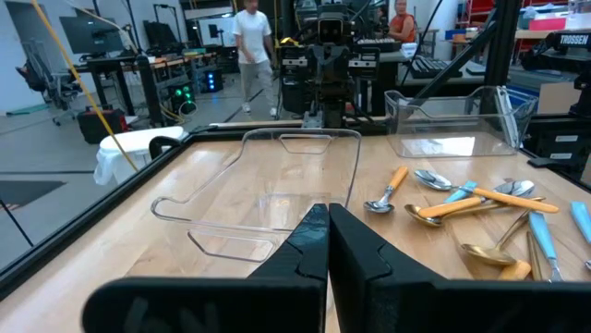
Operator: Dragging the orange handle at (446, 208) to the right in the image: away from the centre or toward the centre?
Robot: Away from the centre.
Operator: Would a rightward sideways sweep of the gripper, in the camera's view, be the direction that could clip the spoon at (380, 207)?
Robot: Yes.
